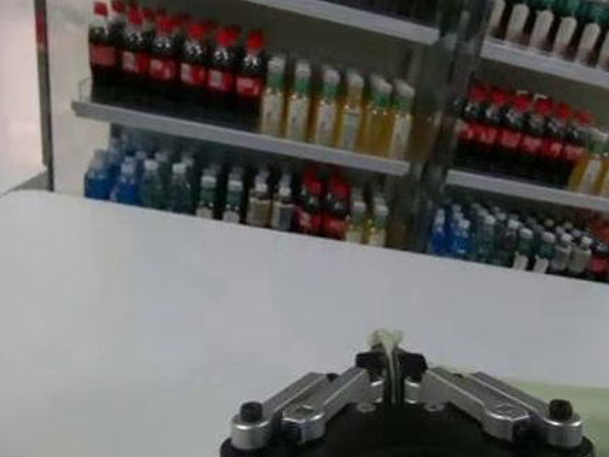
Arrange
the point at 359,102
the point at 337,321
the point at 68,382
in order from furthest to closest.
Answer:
the point at 359,102 > the point at 337,321 > the point at 68,382

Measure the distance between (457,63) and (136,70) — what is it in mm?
810

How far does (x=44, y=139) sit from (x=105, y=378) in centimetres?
107.4

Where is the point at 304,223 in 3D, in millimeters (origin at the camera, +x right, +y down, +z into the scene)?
(5, -14, 1380)

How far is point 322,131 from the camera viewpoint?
51.43 inches

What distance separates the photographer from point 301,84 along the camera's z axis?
127.3 cm

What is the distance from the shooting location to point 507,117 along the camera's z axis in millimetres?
1319

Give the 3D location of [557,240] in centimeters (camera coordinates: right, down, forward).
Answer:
(84.1, 3.9, 145.3)

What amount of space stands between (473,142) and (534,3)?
408mm

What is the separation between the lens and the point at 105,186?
4.377 feet

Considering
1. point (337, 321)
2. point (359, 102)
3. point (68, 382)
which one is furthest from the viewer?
point (359, 102)

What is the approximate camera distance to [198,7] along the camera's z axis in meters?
1.476

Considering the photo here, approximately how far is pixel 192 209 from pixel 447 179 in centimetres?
73.7

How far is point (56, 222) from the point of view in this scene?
484mm

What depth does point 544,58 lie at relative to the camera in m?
1.223

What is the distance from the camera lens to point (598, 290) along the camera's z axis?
54.7cm

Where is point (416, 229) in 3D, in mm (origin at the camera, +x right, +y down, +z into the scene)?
(323, 2, 1306)

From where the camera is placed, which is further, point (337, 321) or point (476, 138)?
point (476, 138)

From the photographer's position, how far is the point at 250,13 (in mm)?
1471

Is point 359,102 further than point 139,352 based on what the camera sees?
Yes

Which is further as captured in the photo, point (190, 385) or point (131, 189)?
point (131, 189)

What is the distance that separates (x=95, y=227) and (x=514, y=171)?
124.4 cm
